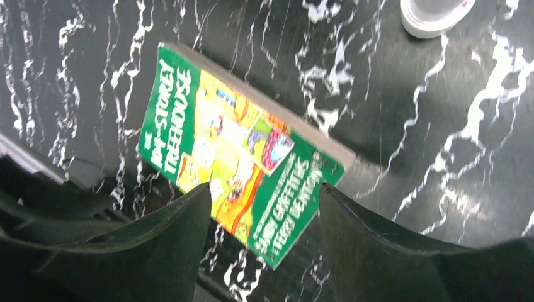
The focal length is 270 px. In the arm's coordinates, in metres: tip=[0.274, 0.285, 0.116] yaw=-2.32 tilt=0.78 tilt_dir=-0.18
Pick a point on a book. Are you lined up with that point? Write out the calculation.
Book: pixel (223, 138)
Spot straight below the gripper: (301, 156)
Gap right in the picture: about -0.074 m
Gap up in the picture: about 0.009 m
Picture right, in the arm's axes = (cos(yaw), sin(yaw)) = (cos(-2.32), sin(-2.32)) = (-0.681, -0.732)
Picture up, in the arm's axes = (-sin(yaw), cos(yaw)) = (0.732, -0.681)
Move = gap right * picture right + gap up * picture up = -0.074 * (-0.681, -0.732) + 0.009 * (0.732, -0.681) = (0.057, 0.048) m
Goal = tip + move = (0.274, 0.285) + (0.057, 0.048) = (0.331, 0.333) m
Distance to move = sqrt(0.057^2 + 0.048^2) = 0.075 m
Lined up (within 0.02 m)? 0.075 >= 0.02, so no
